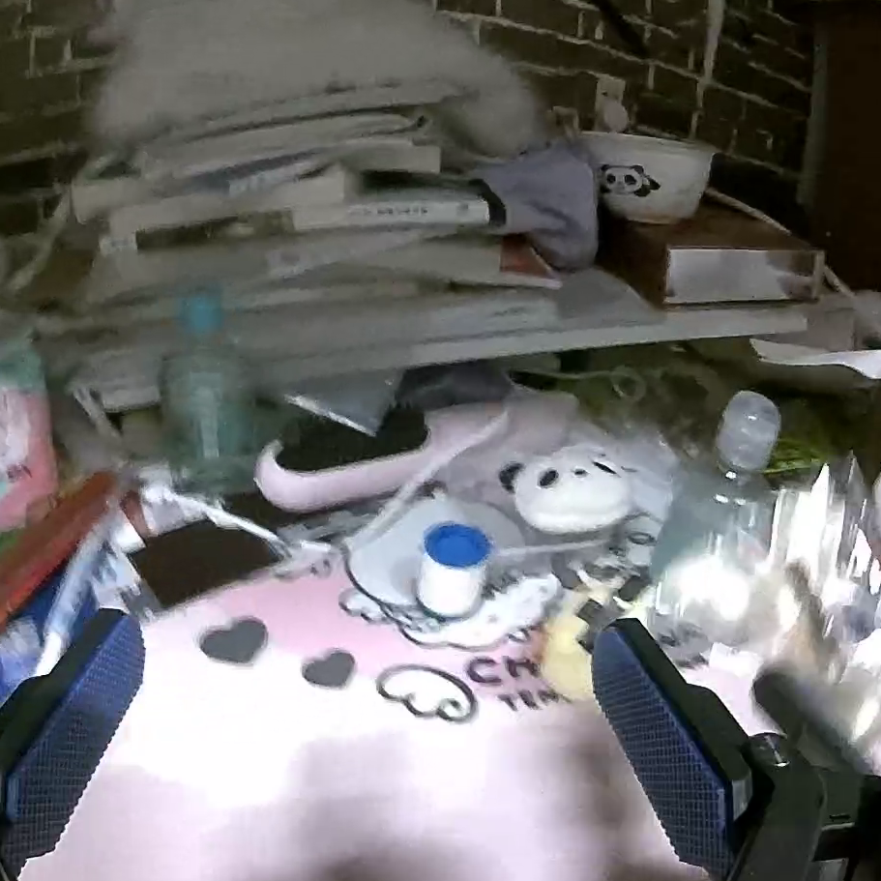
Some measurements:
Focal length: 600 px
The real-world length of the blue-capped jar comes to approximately 0.043 meters.
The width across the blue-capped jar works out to 0.029 meters.
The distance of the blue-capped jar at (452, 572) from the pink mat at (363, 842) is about 0.115 meters.
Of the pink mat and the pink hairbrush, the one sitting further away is the pink hairbrush.
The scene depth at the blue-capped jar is 0.242 meters.
